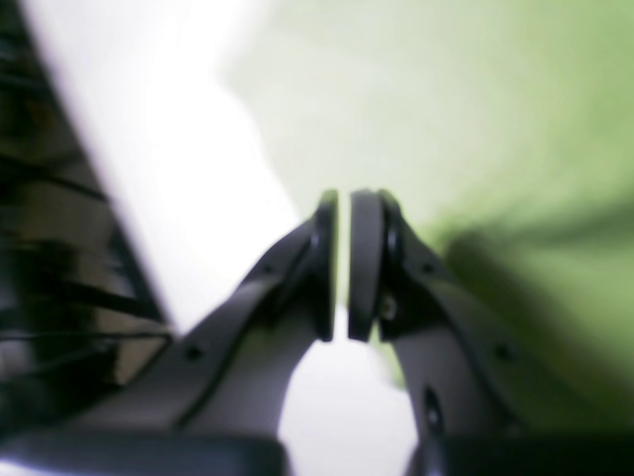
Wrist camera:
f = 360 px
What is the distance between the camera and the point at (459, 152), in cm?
16.0 cm
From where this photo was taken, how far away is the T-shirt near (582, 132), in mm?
126 mm
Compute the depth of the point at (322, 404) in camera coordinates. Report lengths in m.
0.252 m
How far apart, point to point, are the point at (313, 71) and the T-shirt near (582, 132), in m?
0.146 m
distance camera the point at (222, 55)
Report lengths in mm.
270 mm
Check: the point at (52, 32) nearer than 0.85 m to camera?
yes
